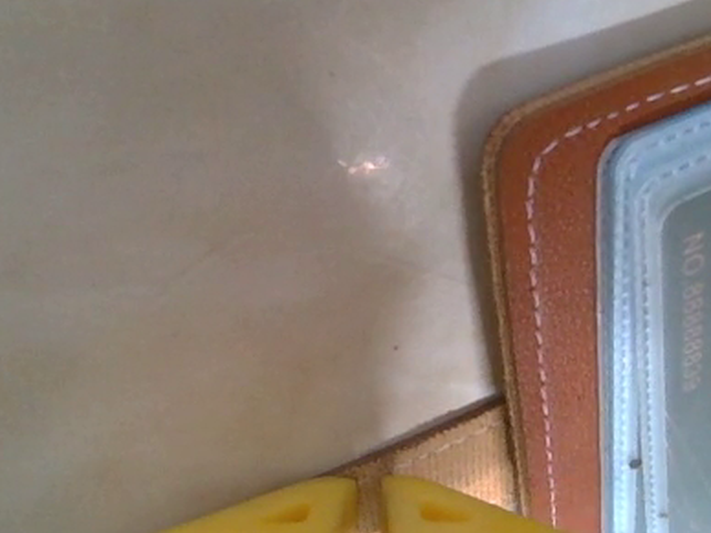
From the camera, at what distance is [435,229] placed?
75 millimetres

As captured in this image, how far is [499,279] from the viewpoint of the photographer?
0.256ft

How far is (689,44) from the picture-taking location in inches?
2.87

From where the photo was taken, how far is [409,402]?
0.087 metres

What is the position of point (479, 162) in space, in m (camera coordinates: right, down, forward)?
(0.012, -0.011, 0.072)

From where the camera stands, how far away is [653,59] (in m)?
0.072

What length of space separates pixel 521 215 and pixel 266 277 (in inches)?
1.03

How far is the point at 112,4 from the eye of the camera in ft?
0.174

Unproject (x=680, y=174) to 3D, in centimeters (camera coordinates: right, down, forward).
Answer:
(3.3, -0.9, 7.3)

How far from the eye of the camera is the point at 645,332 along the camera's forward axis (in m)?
0.084

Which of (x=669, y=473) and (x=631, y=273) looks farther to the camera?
(x=669, y=473)

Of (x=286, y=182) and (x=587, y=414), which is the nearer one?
(x=286, y=182)

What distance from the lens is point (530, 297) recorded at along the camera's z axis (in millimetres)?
78

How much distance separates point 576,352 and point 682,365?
15mm

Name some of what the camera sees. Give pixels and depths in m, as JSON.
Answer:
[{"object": "brown cover", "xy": [552, 277], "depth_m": 0.077}]

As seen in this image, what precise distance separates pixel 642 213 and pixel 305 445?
4.5 cm

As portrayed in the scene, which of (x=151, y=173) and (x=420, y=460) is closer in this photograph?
(x=151, y=173)
